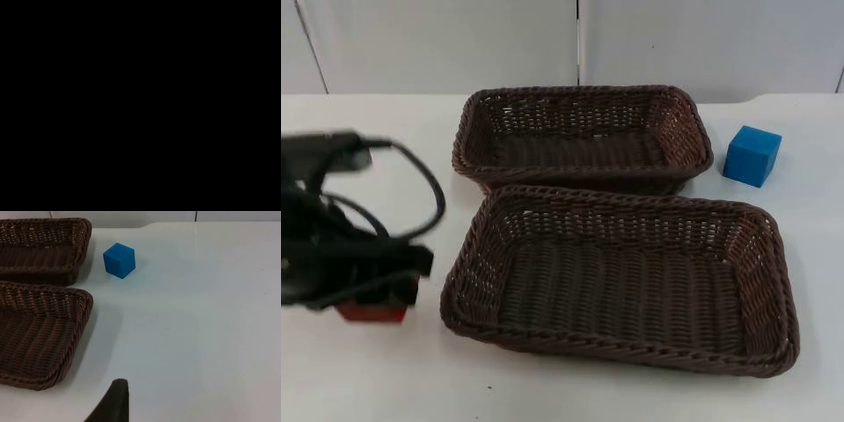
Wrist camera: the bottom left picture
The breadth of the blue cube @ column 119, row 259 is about 7.7 cm.
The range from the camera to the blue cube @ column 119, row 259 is 55.2 cm.
